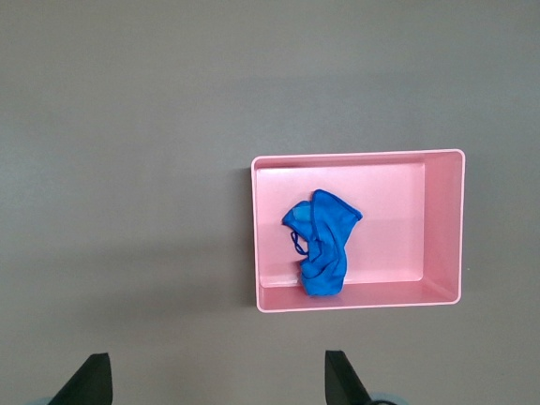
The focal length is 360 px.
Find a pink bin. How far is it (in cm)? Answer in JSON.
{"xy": [403, 247], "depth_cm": 65.3}
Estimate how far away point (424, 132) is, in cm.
62.7
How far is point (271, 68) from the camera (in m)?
0.615
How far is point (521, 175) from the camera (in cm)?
63.6
